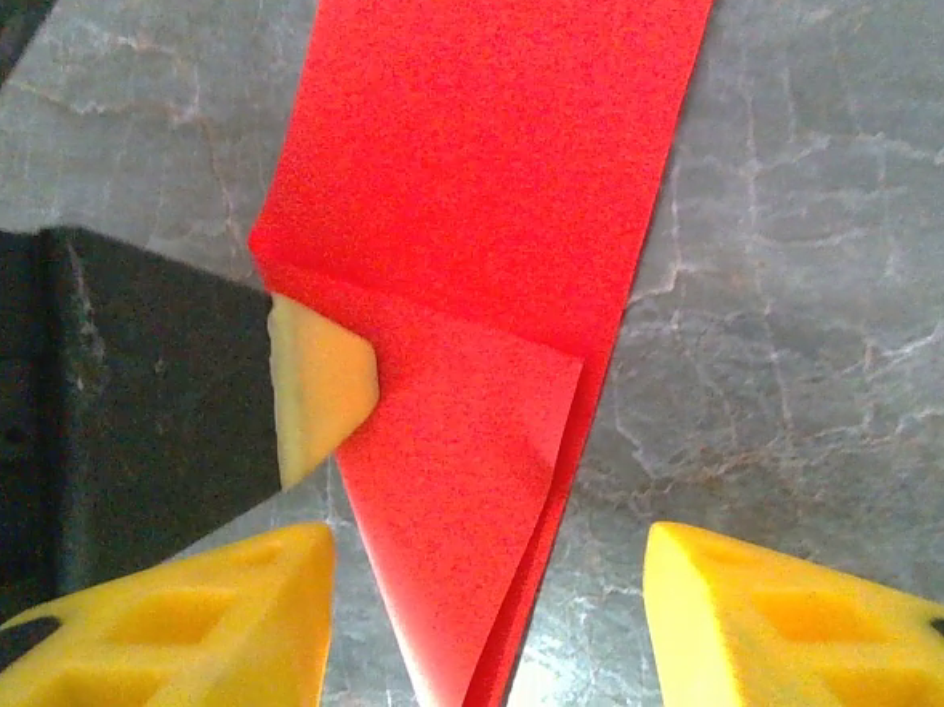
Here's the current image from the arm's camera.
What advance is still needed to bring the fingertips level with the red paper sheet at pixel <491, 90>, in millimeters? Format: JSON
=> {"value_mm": 81}
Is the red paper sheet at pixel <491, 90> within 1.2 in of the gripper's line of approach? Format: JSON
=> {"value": false}
